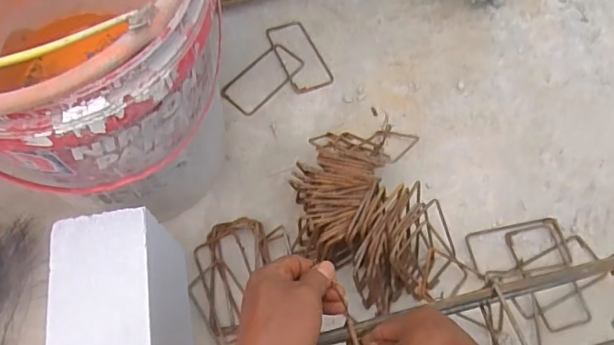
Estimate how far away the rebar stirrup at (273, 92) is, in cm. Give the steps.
Edges: (232, 105), (291, 51)
Real span ≈ 14.2 cm
Apparent span = √((291 - 232)² + (105 - 51)²) = 80 px
Focal length ≈ 480 px
Distance from the camera = focal length · real span / apparent span = 480 · 14.2 / 80 = 85.2 cm
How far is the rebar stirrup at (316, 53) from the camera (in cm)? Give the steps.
Edges: (283, 24), (317, 89)
Real span ≈ 13.4 cm
Apparent span = √((317 - 283)² + (89 - 24)²) = 73 px
Distance from the camera = focal length · real span / apparent span = 480 · 13.4 / 73 = 88.1 cm
